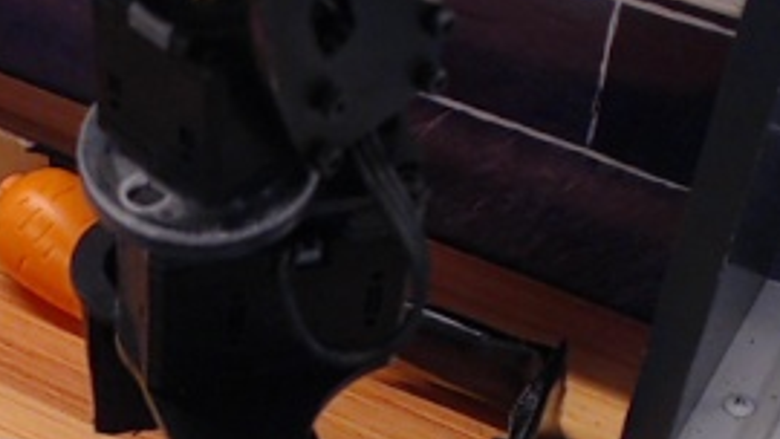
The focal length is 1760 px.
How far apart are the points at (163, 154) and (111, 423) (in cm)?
12.0
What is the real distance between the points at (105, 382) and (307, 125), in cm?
12.5
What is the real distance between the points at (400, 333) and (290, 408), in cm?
2.4
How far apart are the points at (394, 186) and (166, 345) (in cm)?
4.8
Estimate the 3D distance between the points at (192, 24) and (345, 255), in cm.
5.5
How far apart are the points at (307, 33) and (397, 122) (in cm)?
5.4
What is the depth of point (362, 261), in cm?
29.2
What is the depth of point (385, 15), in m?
0.255
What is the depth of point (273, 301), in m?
0.296
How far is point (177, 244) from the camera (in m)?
0.274
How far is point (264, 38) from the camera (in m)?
0.240
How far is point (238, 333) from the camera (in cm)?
30.1
